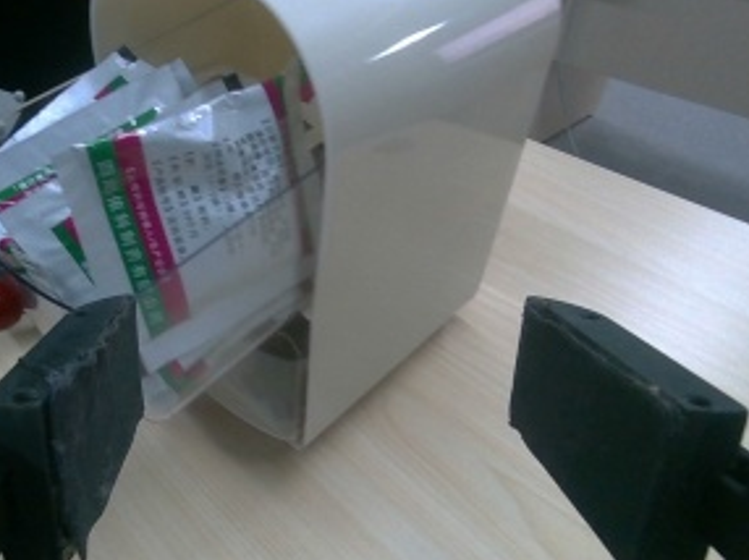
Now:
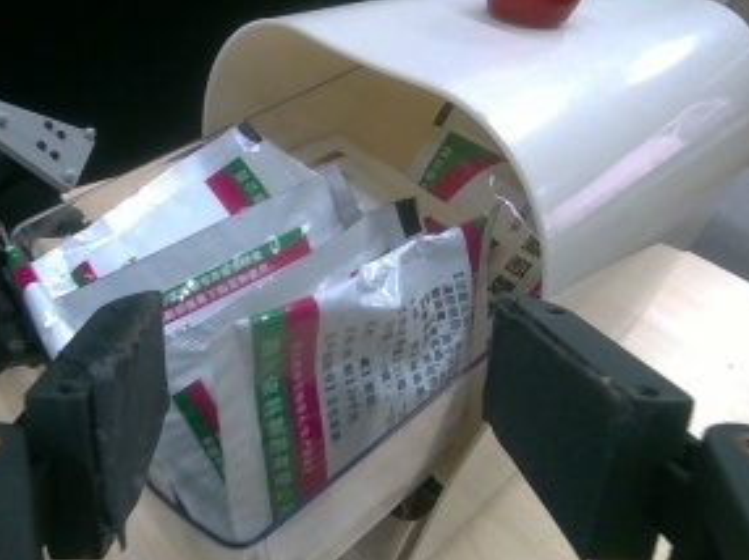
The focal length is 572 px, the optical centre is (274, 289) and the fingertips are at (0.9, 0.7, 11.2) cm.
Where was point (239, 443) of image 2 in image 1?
[99, 250]
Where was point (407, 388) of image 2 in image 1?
[236, 212]
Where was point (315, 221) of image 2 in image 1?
[166, 103]
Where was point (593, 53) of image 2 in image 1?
out of view
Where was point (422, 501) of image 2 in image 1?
[300, 343]
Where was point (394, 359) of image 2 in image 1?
[220, 188]
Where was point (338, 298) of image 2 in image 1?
[156, 130]
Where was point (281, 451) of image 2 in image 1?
[136, 259]
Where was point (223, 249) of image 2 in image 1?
[92, 128]
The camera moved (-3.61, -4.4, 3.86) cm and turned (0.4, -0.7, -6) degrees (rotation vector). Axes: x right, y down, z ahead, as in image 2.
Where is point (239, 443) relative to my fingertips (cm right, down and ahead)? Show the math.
In image 1: (99, 250)
Lens distortion: small
Corrected for the turn = (99, 250) rotated by (-0.4, 0.7, 6) degrees = (111, 237)
Parallax in y = 237 - 443 = -206 px
Pixels from centre = 237 - 289 = -52 px
Depth = (focal length * move down - pixels from centre * move ahead) / parallax = (572 * (-4.4) - (-52) * 3.86) / (-206) = (-2516.8 - (-200.72)) / (-206) = -2316.08 / (-206) = 11.2 cm
Right of the camera = (x - centre x) * depth / focal length = (239 - 274) * 11.2 / 572 = -0.7 cm
Down from the camera = (y - centre y) * depth / focal length = (443 - 289) * 11.2 / 572 = 3.0 cm
From the fingertips = (right, down, depth) - fingertips = (-0.7, 3.0, 11.2) - (0.9, 0.7, 11.2) = (-1.6, 2.3, 0.0) cm
If I closed now, would that point be between the fingertips? no
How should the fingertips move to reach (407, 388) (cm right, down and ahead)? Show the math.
In image 1: (236, 212)
Lens distortion: small
Corrected for the turn = (236, 212) rotated by (-0.4, 0.7, 6) degrees = (251, 213)
Parallax in y = 213 - 388 = -175 px
Pixels from centre = 213 - 289 = -76 px
Depth = (focal length * move down - pixels from centre * move ahead) / parallax = (572 * (-4.4) - (-76) * 3.86) / (-175) = (-2516.8 - (-293.36)) / (-175) = -2223.44 / (-175) = 12.7 cm
Right of the camera = (x - centre x) * depth / focal length = (407 - 274) * 12.7 / 572 = 3.0 cm
Down from the camera = (y - centre y) * depth / focal length = (388 - 289) * 12.7 / 572 = 2.2 cm
From the fingertips = (right, down, depth) - fingertips = (3.0, 2.2, 12.7) - (0.9, 0.7, 11.2) = (2.1, 1.5, 1.5) cm
If I closed now, would that point be between the fingertips? no
